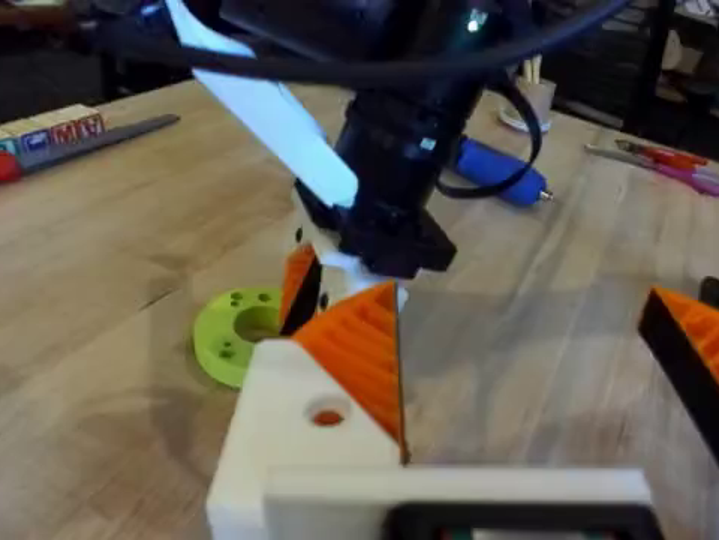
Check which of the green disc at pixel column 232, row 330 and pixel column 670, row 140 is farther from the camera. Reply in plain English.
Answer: Pixel column 670, row 140, by depth.
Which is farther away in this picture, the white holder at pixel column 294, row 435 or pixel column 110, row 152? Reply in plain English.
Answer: That's pixel column 110, row 152.
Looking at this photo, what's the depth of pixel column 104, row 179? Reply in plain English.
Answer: Pixel column 104, row 179 sits about 54.3 centimetres away.
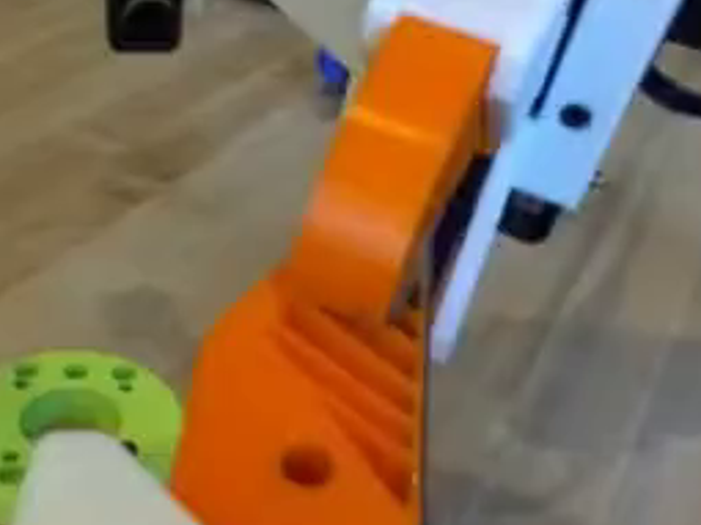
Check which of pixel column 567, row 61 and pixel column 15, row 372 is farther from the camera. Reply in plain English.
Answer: Pixel column 15, row 372, by depth.
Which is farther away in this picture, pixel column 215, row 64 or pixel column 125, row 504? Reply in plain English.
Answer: That's pixel column 215, row 64.
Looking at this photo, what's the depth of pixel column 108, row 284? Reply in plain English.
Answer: Pixel column 108, row 284 sits about 48.0 centimetres away.
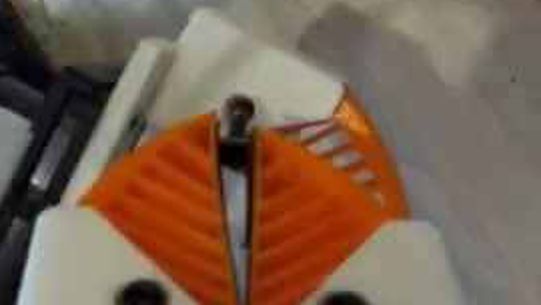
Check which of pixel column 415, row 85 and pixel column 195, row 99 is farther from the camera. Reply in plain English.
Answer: Pixel column 415, row 85, by depth.
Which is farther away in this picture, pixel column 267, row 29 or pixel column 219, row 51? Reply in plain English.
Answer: That's pixel column 267, row 29.
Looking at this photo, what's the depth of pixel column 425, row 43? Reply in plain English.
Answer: Pixel column 425, row 43 sits about 37.2 centimetres away.
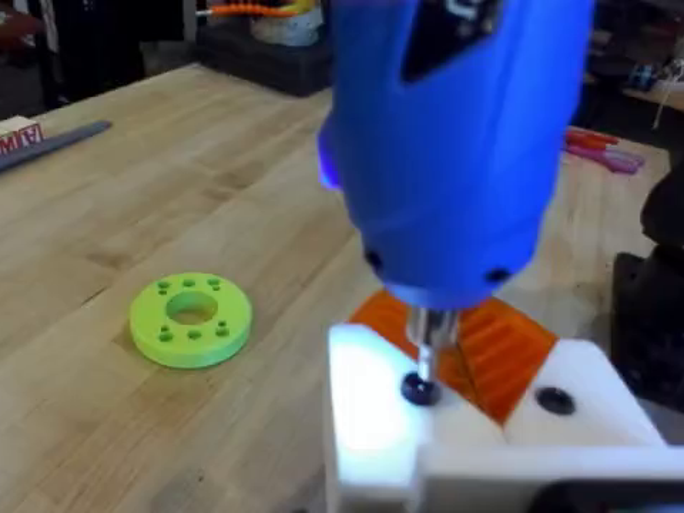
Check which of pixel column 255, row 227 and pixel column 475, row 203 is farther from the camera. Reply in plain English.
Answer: Pixel column 255, row 227, by depth.
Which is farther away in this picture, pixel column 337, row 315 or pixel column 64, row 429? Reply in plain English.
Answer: That's pixel column 337, row 315.
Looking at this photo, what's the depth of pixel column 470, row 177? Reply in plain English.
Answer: Pixel column 470, row 177 sits about 7.9 centimetres away.
